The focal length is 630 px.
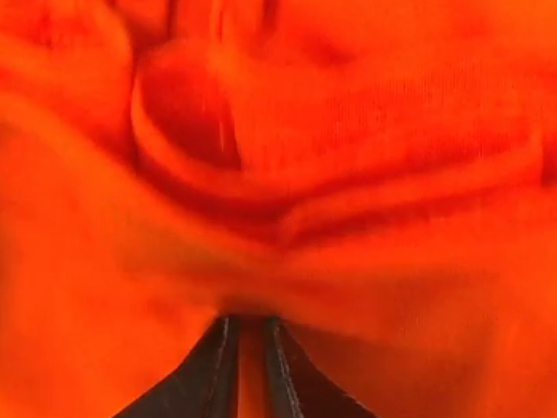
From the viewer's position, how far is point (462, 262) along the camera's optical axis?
11.9 centimetres

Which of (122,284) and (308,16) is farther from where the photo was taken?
(122,284)

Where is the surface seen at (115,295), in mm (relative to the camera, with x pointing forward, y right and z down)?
(152, -40, 21)

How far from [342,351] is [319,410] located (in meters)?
0.049

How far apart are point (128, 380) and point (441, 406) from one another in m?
0.077

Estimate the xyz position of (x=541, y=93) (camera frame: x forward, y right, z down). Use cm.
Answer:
(11.4, 4.6, -2.0)

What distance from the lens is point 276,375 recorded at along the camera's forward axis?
10.9 centimetres

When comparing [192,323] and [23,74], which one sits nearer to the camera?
[23,74]

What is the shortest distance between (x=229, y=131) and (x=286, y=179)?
16mm

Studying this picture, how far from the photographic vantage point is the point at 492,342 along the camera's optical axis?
12.8 cm

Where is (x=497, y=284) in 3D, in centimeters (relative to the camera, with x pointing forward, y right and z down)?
(12.4, 4.3, 1.5)

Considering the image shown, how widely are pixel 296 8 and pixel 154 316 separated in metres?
0.077

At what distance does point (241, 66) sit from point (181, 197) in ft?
0.090

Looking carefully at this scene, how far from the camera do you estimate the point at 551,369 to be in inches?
5.03

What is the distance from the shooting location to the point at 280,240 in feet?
0.370

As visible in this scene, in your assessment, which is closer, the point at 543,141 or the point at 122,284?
the point at 543,141

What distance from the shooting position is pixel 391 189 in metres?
0.112

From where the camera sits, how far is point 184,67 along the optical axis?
0.123 meters

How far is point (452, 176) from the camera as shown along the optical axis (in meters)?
0.112

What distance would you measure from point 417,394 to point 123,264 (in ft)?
0.240

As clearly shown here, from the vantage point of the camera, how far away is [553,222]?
0.370 feet
